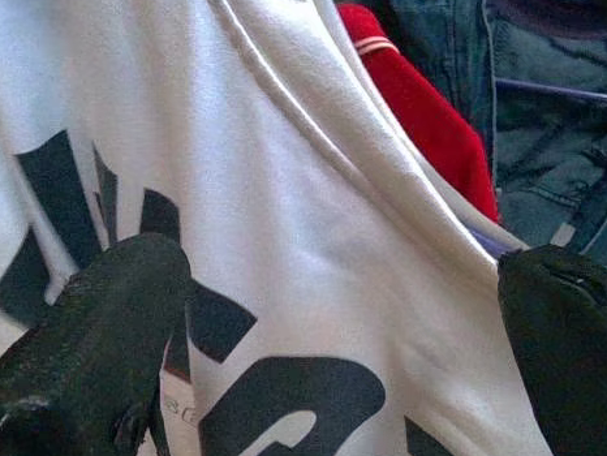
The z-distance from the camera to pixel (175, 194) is 17 centimeters.
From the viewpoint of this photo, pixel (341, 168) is 15 centimeters away.
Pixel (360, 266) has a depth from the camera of 17 centimeters.
